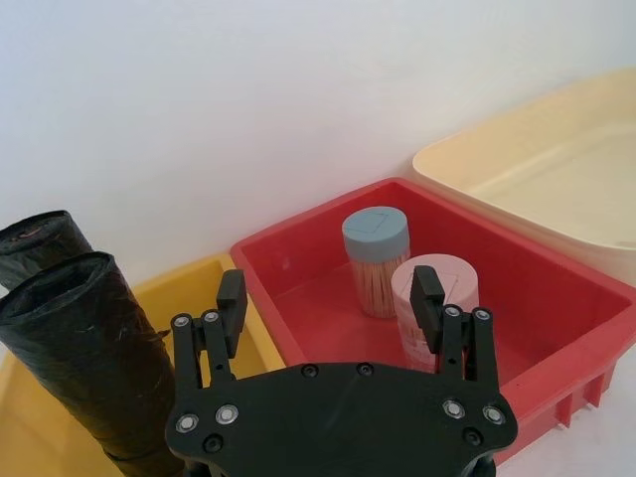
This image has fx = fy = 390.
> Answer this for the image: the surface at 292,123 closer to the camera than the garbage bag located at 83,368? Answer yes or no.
no
